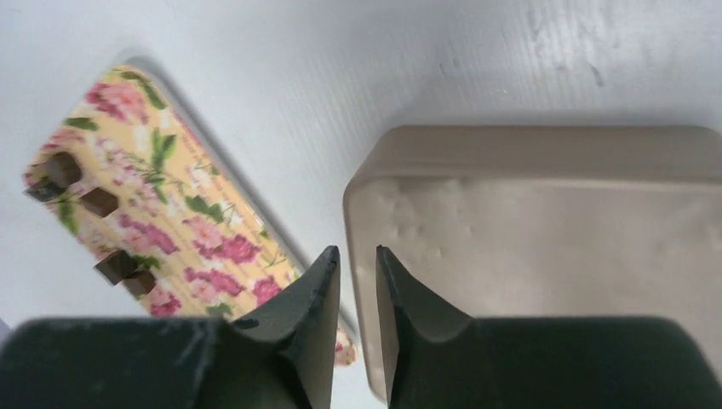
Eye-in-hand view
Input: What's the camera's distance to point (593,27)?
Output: Estimated at 16.4 centimetres.
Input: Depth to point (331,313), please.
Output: The depth is 12.8 centimetres.
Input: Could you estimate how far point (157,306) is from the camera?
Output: Estimated at 38.6 centimetres.
